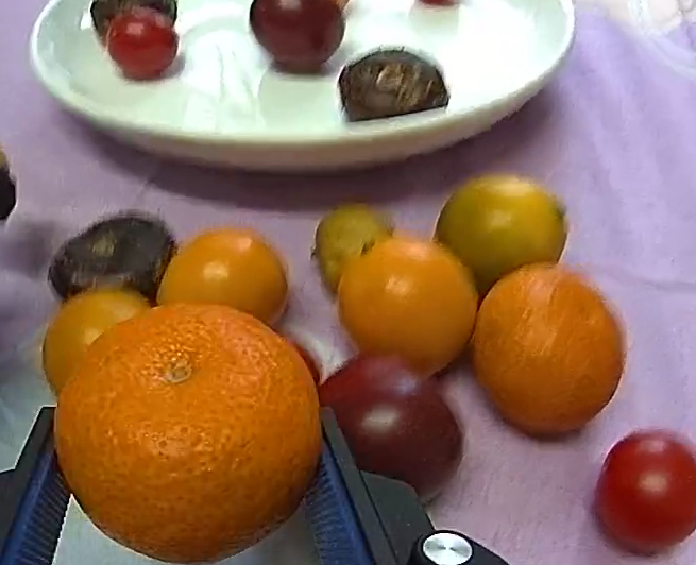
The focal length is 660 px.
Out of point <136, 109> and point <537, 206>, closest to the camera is point <537, 206>.
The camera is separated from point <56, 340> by 159 millimeters.
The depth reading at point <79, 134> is 262 millimeters.
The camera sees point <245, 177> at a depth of 242 millimeters.
